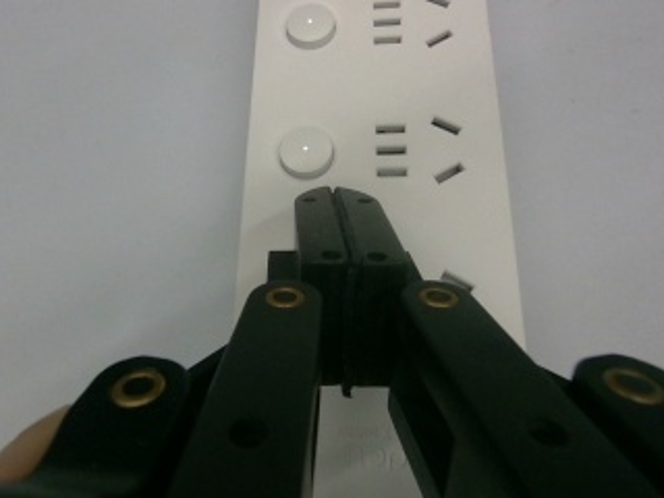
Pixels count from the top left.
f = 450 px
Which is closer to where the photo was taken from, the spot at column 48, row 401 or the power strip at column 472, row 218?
The power strip at column 472, row 218.
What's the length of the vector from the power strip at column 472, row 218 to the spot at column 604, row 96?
Approx. 8.6 cm.
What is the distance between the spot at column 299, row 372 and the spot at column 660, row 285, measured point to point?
Approx. 12.9 cm.
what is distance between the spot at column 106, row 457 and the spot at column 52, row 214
Approx. 13.8 cm.
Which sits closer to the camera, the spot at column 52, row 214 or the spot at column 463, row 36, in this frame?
The spot at column 463, row 36.
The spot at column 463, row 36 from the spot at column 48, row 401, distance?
Approx. 16.9 cm.
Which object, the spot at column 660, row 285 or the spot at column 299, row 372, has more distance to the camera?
The spot at column 660, row 285.
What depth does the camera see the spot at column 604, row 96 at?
Approx. 16.0 cm.
